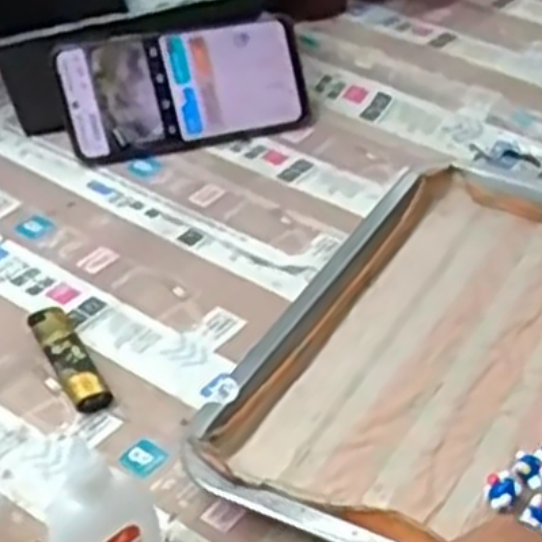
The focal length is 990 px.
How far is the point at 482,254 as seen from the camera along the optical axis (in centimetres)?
60.3

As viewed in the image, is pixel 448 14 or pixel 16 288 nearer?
pixel 16 288

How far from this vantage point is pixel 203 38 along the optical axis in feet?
2.30

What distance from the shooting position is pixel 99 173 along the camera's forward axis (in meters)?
0.68

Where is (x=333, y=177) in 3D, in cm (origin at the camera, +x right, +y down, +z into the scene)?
(4.2, -6.2, 67.2)

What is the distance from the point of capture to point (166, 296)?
593mm

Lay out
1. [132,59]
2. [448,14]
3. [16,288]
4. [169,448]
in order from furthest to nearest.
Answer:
[448,14], [132,59], [16,288], [169,448]

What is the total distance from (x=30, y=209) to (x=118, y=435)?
205 mm

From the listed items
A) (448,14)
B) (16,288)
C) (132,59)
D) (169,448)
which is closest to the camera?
(169,448)

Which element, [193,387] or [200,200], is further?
[200,200]

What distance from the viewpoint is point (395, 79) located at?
2.381ft

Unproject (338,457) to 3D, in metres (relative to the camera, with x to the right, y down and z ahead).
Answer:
(0.033, 0.092, 0.485)

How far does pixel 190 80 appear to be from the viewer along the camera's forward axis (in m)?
0.69

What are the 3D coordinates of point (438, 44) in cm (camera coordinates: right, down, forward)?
(12.6, -17.0, 75.7)

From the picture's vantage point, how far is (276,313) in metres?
0.58

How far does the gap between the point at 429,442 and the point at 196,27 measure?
353mm

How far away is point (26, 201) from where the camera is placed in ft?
2.18

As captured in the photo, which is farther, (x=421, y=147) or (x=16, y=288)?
(x=421, y=147)

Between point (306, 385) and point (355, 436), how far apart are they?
0.142 ft

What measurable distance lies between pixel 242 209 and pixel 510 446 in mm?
248

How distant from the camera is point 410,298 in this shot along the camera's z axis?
1.917 ft

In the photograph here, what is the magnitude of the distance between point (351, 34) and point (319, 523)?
0.43 metres

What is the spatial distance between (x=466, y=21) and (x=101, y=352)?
0.40m
